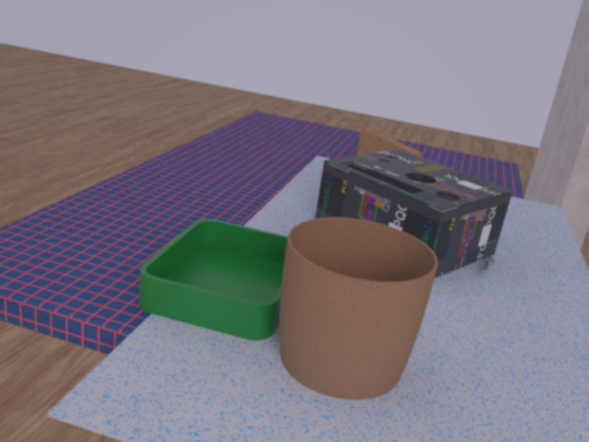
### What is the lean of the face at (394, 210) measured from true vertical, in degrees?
0

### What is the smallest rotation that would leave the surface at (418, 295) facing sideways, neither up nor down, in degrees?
1

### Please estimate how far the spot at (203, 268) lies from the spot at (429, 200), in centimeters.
23.0

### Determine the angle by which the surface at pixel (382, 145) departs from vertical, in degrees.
1

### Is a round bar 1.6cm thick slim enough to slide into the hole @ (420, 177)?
yes

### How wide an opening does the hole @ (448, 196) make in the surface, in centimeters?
2.6

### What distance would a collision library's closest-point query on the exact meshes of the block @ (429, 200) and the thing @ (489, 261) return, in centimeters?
0.6

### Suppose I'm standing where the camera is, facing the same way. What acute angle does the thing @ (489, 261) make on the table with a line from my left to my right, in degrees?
65

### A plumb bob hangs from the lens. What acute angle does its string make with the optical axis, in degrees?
68

